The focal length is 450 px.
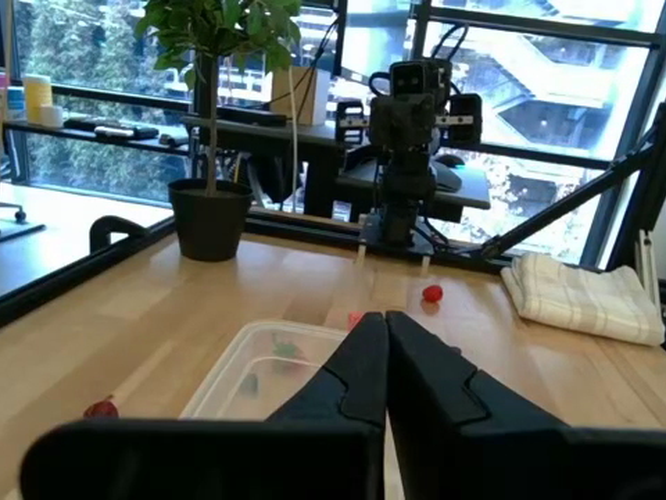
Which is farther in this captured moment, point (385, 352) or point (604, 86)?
point (604, 86)

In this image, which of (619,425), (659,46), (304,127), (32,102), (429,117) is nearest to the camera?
(619,425)

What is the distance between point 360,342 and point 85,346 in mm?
380

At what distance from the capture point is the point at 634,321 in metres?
0.517

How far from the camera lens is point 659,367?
1.651 ft

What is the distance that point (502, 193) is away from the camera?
7.761 ft

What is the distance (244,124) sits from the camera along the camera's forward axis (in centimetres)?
92.1

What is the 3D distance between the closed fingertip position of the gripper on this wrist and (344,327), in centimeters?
38.8

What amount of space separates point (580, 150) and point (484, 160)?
1.511 feet

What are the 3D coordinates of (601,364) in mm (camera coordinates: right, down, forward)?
(296, 126, 490)

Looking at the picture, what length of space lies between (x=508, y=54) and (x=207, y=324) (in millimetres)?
2199

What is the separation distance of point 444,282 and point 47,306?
0.495 meters

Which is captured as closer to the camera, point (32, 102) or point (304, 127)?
point (304, 127)

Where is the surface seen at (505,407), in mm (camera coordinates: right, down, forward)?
(24, 22, 62)

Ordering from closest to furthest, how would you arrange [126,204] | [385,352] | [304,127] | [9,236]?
1. [385,352]
2. [304,127]
3. [9,236]
4. [126,204]

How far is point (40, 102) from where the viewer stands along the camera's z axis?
139.7 centimetres

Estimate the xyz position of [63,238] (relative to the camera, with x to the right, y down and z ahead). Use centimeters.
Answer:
(-143.4, -6.3, 236.9)

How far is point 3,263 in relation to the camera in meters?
2.000

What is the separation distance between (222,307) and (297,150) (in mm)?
476

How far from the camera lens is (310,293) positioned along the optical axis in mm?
559

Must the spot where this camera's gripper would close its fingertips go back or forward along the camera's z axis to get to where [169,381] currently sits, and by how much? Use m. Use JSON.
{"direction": "forward", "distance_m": 0.251}

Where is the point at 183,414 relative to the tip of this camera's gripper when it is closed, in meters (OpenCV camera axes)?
(-0.116, 0.097, 0.209)

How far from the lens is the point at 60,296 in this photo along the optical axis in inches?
18.30

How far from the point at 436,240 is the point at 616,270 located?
261 millimetres

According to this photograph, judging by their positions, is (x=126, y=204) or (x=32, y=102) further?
(x=126, y=204)

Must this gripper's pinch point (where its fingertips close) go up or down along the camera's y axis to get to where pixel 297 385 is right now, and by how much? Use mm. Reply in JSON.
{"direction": "down", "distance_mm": 95}

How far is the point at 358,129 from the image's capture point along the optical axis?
61.4 cm
